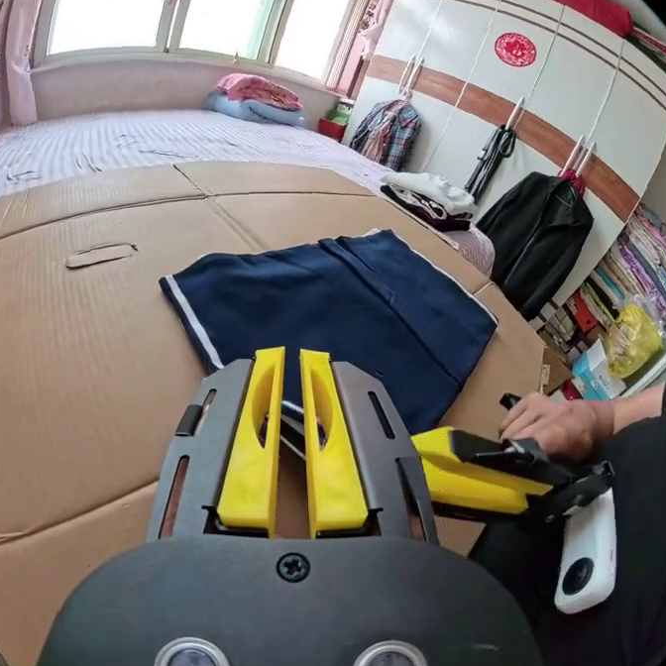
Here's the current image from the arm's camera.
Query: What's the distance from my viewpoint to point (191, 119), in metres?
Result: Around 1.881 metres.
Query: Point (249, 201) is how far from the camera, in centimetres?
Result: Around 85.1 centimetres.
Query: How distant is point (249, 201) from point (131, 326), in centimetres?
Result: Around 63.5 centimetres.
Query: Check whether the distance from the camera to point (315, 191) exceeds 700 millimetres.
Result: Yes.
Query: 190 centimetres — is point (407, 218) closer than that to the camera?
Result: Yes.
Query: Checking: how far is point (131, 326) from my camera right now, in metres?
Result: Around 0.388 metres.
